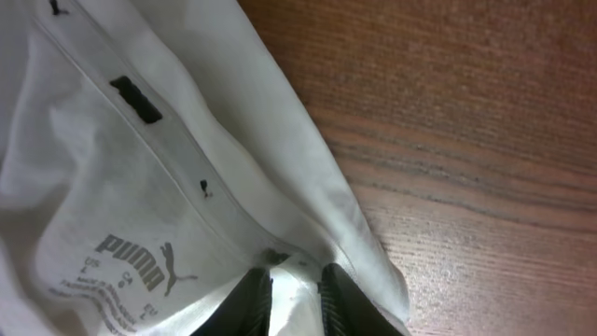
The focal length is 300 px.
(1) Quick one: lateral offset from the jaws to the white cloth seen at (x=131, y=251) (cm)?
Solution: Roughly 6.4 centimeters left for the white cloth seen at (x=131, y=251).
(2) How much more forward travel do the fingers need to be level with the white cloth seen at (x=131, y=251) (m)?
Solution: Estimated 0.021 meters.
